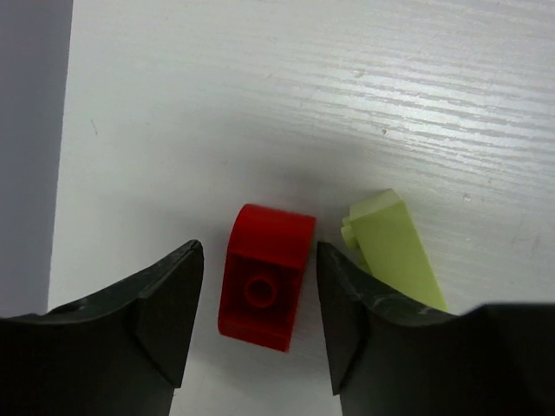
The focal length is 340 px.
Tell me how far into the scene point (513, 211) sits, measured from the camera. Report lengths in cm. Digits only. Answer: 13
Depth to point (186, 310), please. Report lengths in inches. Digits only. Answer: 5
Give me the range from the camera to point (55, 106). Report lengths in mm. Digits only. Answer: 186
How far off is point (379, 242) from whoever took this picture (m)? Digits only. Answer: 0.12
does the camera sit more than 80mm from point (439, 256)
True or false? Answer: true
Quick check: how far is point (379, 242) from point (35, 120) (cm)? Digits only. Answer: 19
